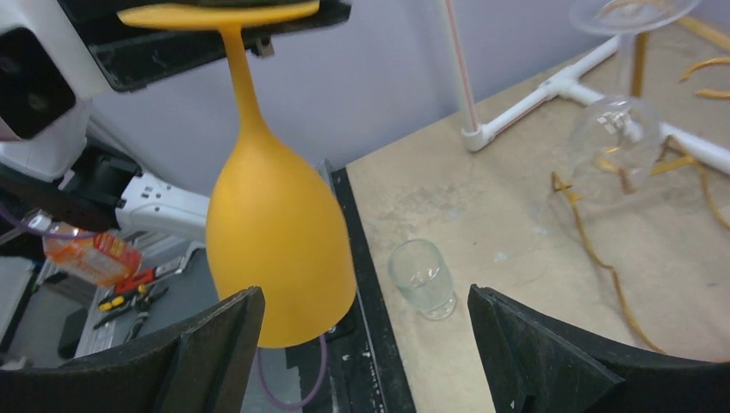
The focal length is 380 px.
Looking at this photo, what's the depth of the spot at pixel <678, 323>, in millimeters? ~407 millimeters
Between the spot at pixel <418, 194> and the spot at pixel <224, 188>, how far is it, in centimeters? ~50.3 centimeters
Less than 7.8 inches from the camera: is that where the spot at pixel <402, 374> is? no
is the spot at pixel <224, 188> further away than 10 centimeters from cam yes
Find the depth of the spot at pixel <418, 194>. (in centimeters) ~66.0 centimeters
